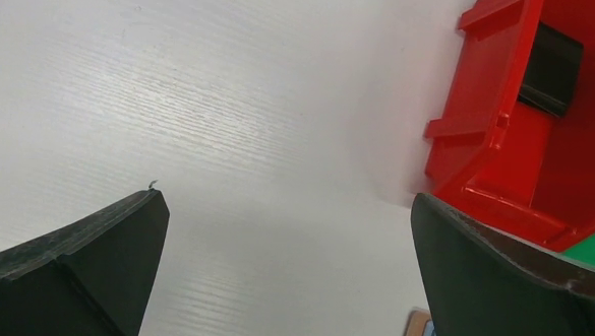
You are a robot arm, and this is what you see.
**Question:** What's the distance to pixel 346,11 from the camera position, in millimeters? Answer in JSON.
**Answer:** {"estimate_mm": 311}

**Question:** How far is pixel 63,47 from where the picture was taken, in millimeters? Answer in JSON.
**Answer:** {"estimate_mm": 262}

**Question:** Tell me how far into the scene pixel 18,236 sits, measured from the camera. Give it in millimeters. Answer in JSON.
**Answer:** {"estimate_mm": 256}

**Question:** If I'm looking through this camera, how far away is pixel 143,132, in millimeters? Answer in JSON.
**Answer:** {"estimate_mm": 275}

**Question:** Find the real distance, not the image one, between pixel 63,47 and pixel 332,313. Give it in millimeters. Answer in JSON.
**Answer:** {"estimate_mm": 243}

